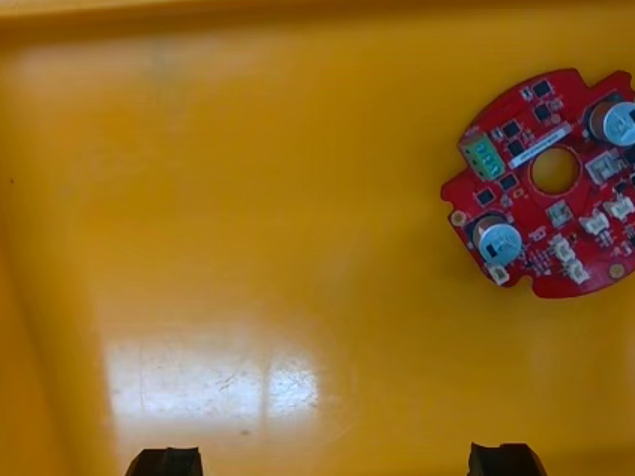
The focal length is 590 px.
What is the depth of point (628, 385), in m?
0.279
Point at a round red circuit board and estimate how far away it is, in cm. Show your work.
Location: (562, 185)
Endpoints: (509, 90), (622, 280)
Apparent size = sqrt((622 - 509)**2 + (280 - 90)**2) = 221 px
Real size ~ 9.1 cm
Distance = focal length * real size / apparent size = 590 * 9.1 / 221 = 24.3 cm
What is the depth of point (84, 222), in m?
0.238
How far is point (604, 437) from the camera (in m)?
0.288
